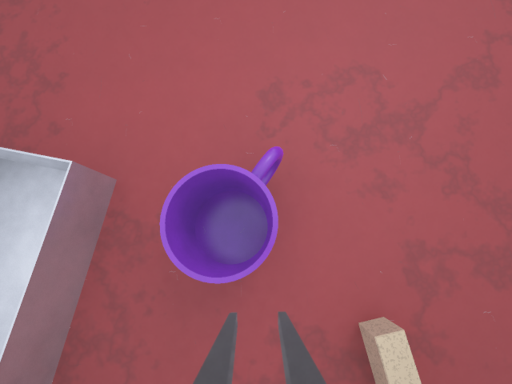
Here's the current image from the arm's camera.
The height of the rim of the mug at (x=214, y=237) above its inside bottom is 65 millimeters.
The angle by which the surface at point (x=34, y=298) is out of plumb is 0 deg.
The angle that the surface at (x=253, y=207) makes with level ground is 0 deg.
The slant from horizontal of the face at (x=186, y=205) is 88 deg.
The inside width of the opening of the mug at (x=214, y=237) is 72 millimeters.
